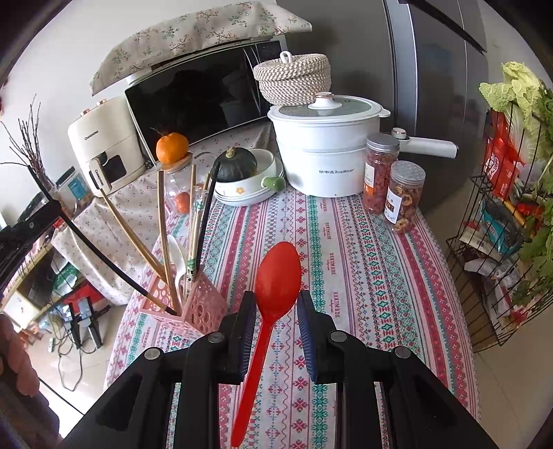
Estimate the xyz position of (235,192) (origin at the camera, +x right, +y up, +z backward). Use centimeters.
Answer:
(-8.7, 10.2, -41.8)

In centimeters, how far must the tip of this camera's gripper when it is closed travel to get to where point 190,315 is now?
13.6

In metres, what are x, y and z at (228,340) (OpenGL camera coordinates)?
(-0.020, -0.039, -0.077)

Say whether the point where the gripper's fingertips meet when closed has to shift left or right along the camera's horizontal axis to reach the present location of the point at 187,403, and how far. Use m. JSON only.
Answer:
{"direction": "left", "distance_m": 0.027}

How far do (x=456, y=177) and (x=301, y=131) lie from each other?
0.863 metres

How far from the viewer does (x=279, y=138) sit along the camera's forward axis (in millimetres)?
389

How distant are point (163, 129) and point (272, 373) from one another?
23.40 inches

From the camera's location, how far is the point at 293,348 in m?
0.251

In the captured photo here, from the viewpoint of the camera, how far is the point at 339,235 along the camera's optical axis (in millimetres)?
362

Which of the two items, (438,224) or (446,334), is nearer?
(446,334)

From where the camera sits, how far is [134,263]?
2.017 feet

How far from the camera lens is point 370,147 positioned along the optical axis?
294mm

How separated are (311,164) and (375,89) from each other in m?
0.359

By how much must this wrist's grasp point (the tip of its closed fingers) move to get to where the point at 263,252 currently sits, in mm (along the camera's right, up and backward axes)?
(-25, 20, -240)

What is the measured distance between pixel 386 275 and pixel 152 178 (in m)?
0.661

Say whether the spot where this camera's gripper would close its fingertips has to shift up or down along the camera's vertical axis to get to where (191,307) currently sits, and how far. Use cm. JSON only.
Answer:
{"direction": "down", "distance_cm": 3.5}

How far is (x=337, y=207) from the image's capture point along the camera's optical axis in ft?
1.346

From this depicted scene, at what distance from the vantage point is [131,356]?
0.263 meters

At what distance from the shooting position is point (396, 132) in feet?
1.171

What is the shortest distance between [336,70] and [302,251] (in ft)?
2.004

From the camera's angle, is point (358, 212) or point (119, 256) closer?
point (358, 212)

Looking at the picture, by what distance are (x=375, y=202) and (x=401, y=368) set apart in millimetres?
354

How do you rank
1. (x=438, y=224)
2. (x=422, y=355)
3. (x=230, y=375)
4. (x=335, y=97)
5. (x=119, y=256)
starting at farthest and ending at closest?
(x=438, y=224) > (x=119, y=256) > (x=335, y=97) > (x=422, y=355) > (x=230, y=375)

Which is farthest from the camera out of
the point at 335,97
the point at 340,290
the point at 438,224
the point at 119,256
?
the point at 438,224

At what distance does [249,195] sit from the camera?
422 millimetres

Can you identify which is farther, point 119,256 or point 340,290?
point 119,256

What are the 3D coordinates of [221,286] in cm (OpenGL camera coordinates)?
(-9.2, -7.2, -33.6)
